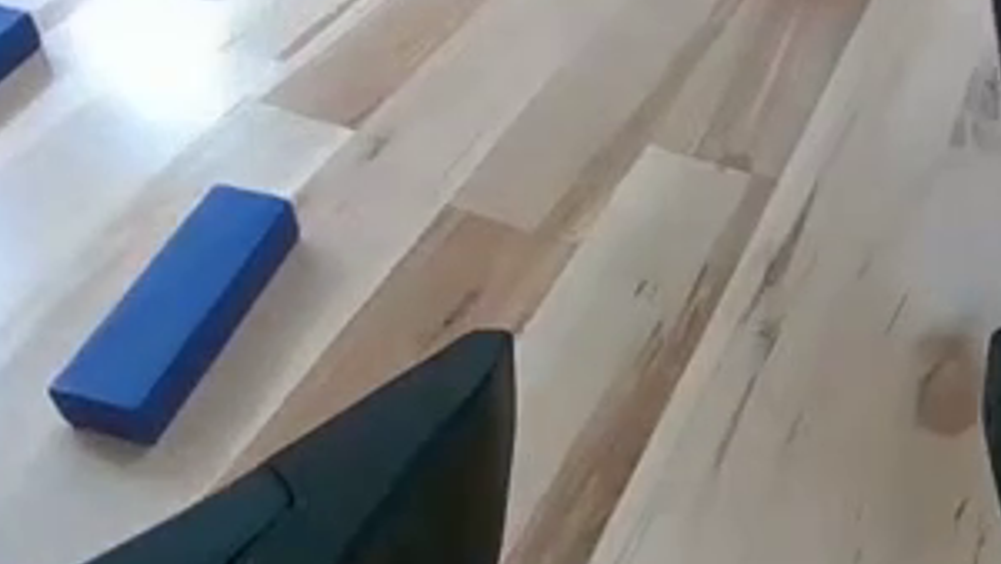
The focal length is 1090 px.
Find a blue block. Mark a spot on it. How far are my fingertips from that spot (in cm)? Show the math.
Where the fingertips would meet: at (764, 385), depth: about 11.0 cm
Blue block: at (178, 308), depth: about 27.1 cm
Forward = object depth - fingertip depth = 27.1 - 11.0 = 16.1 cm
Right of the fingertips: about -13.2 cm
Down from the fingertips: about 0.9 cm
Distance = sqrt(forward^2 + right^2 + down^2) = sqrt(16.1^2 + (-13.2)^2 + 0.9^2) = 20.8 cm
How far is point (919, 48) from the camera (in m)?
0.387
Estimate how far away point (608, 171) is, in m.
0.335
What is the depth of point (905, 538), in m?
0.244
